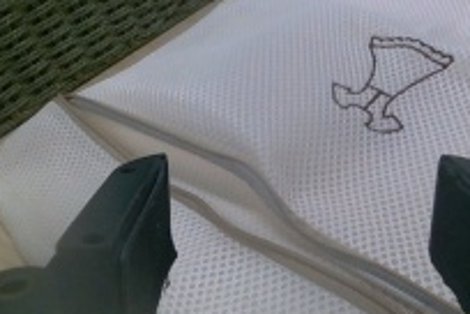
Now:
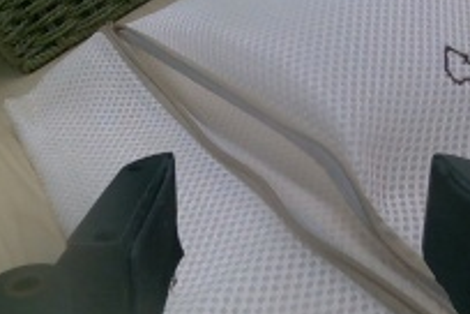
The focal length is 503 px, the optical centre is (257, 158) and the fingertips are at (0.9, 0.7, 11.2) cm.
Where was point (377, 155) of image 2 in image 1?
[286, 165]
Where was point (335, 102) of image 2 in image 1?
[248, 128]
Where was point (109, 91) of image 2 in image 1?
[63, 148]
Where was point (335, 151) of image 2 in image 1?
[251, 165]
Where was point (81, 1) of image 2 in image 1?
[33, 80]
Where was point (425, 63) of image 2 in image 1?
[317, 95]
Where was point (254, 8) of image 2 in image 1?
[181, 68]
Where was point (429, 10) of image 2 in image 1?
[318, 58]
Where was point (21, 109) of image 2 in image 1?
out of view
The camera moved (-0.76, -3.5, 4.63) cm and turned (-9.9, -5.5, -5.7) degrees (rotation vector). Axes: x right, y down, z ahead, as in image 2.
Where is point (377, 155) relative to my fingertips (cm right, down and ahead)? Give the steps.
Same point in image 1: (286, 165)
Lens distortion: small
Without the rotation = (286, 165) rotated by (9.9, 5.5, 5.7) degrees = (339, 82)
Parallax in y = 82 - 155 = -73 px
Pixels from centre = 82 - 158 = -76 px
Depth = (focal length * move down - pixels from centre * move ahead) / parallax = (503 * (-3.5) - (-76) * 4.63) / (-73) = (-1760.5 - (-351.88)) / (-73) = -1408.62 / (-73) = 19.3 cm
Right of the camera = (x - centre x) * depth / focal length = (377 - 257) * 19.3 / 503 = 4.6 cm
Down from the camera = (y - centre y) * depth / focal length = (155 - 158) * 19.3 / 503 = -0.1 cm
From the fingertips = (right, down, depth) - fingertips = (4.6, -0.1, 19.3) - (0.9, 0.7, 11.2) = (3.7, -0.8, 8.1) cm
Between the fingers? no
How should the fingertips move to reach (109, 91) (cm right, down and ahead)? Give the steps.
Same point in image 1: (63, 148)
Lens distortion: small
Without the rotation = (63, 148) rotated by (9.9, 5.5, 5.7) degrees = (119, 45)
Parallax in y = 45 - 91 = -46 px
Pixels from centre = 45 - 158 = -113 px
Depth = (focal length * move down - pixels from centre * move ahead) / parallax = (503 * (-3.5) - (-113) * 4.63) / (-46) = (-1760.5 - (-523.19)) / (-46) = -1237.31 / (-46) = 26.9 cm
Right of the camera = (x - centre x) * depth / focal length = (109 - 257) * 26.9 / 503 = -7.9 cm
Down from the camera = (y - centre y) * depth / focal length = (91 - 158) * 26.9 / 503 = -3.6 cm
From the fingertips = (right, down, depth) - fingertips = (-7.9, -3.6, 26.9) - (0.9, 0.7, 11.2) = (-8.8, -4.3, 15.7) cm
Between the fingers? no
